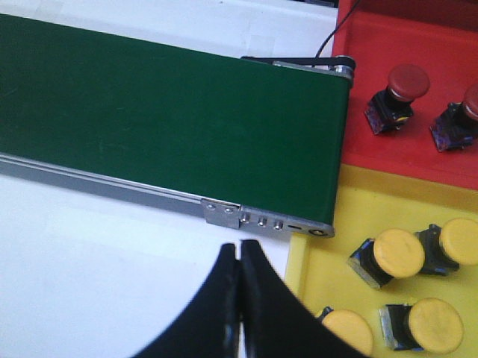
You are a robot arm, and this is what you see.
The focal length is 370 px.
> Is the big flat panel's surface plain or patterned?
Plain, with no pattern
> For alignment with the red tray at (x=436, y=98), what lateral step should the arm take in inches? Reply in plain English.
My estimate is 8.8 inches to the right.
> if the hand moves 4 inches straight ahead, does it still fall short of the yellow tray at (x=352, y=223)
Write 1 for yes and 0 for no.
1
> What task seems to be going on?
Small round-topped parts seem to be getting sorted by colour into trays.
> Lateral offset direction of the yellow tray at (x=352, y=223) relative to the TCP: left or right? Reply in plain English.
Right.
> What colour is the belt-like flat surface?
Green
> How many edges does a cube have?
A cube has twelve edges.
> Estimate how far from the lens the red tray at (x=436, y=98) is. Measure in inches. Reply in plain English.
The depth is 16.8 inches.
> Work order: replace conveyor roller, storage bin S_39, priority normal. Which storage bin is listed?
The storage bin listed is S_39.
